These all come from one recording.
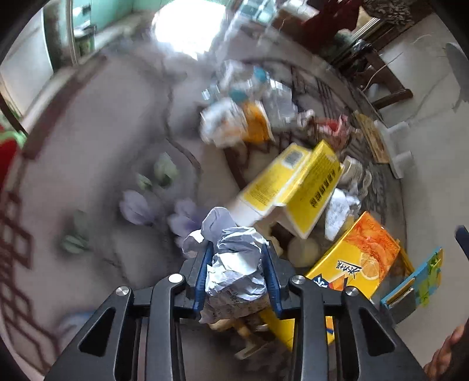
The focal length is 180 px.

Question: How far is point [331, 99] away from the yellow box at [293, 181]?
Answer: 0.344 m.

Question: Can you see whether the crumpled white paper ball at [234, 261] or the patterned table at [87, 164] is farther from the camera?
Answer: The patterned table.

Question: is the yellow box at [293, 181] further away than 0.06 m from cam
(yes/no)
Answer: Yes.

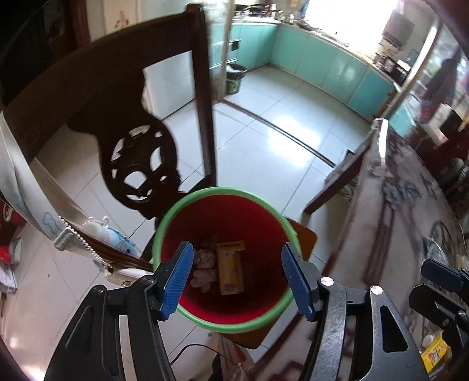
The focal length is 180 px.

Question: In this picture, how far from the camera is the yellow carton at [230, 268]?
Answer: 0.439 m.

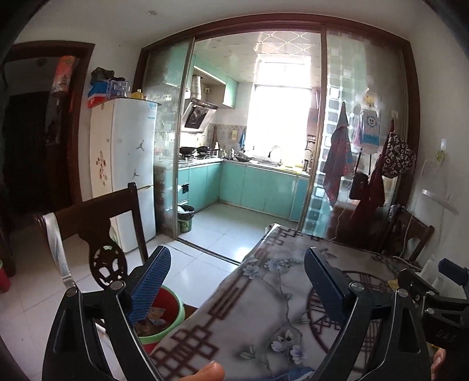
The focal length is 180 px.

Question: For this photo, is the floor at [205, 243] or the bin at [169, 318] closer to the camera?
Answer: The bin.

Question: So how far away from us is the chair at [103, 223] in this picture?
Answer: 0.485 m.

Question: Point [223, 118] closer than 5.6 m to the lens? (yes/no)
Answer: Yes.

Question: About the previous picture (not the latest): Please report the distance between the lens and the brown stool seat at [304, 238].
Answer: 0.546 m.

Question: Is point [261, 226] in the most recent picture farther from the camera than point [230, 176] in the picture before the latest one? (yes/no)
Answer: Yes.

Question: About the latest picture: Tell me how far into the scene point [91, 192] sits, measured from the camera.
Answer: 1.532 m.

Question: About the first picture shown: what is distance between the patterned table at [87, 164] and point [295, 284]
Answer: 0.197 m.

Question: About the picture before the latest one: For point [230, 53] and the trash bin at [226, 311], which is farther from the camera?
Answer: Point [230, 53].

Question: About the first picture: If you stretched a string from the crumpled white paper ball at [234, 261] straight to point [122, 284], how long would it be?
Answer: 0.108 m.

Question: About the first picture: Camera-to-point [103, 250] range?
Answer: 0.123 m.

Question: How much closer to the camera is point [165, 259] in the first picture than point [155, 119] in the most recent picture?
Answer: 1.353 m.

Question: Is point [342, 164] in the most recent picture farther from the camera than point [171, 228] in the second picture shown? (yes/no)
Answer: Yes.

